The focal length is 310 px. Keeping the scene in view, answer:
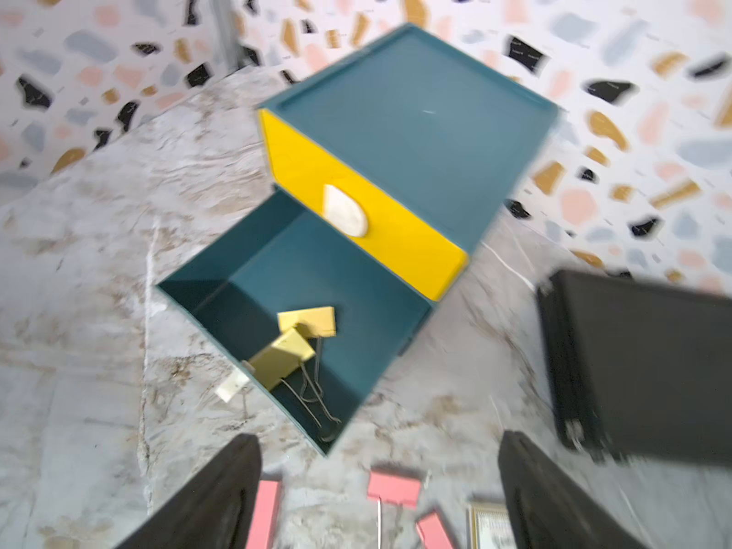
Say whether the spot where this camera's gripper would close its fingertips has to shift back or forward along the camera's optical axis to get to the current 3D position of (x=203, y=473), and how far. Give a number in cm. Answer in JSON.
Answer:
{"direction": "back", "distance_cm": 1.9}

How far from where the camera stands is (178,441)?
0.320 m

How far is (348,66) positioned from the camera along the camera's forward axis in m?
0.265

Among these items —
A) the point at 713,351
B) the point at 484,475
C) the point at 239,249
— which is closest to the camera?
the point at 239,249

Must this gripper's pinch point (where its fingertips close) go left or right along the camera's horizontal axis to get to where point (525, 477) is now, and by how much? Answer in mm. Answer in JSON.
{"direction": "right", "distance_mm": 36}

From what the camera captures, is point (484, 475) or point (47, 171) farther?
point (47, 171)

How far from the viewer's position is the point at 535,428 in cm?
36.0

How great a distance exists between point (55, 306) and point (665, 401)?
2.273 ft

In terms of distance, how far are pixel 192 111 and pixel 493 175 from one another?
0.538 m

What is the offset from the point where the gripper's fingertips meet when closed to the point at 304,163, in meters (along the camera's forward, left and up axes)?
(0.144, 0.053, 0.130)

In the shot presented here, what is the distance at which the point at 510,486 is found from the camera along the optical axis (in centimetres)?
8.8

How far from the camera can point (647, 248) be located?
1.461 ft

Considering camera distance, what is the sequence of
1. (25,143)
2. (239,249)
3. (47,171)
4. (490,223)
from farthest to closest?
(47,171)
(25,143)
(239,249)
(490,223)

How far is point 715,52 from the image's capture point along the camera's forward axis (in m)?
0.289

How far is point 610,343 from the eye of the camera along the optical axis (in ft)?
1.146

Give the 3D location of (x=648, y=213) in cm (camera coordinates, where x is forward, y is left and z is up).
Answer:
(41.5, -40.0, 8.1)

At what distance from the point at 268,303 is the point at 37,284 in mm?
292

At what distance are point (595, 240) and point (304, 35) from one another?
0.589 meters

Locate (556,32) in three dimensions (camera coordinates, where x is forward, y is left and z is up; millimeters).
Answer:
(350, -225, 266)

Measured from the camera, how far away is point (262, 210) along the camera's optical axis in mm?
301

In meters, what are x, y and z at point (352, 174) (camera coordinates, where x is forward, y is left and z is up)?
(0.210, 0.008, 0.064)

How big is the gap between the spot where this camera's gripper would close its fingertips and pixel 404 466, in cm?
27.5

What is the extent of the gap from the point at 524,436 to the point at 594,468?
14.94 inches

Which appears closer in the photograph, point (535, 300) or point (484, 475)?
point (484, 475)

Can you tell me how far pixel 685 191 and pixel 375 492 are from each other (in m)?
0.508

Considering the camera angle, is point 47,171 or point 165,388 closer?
point 165,388

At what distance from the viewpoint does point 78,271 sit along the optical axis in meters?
0.391
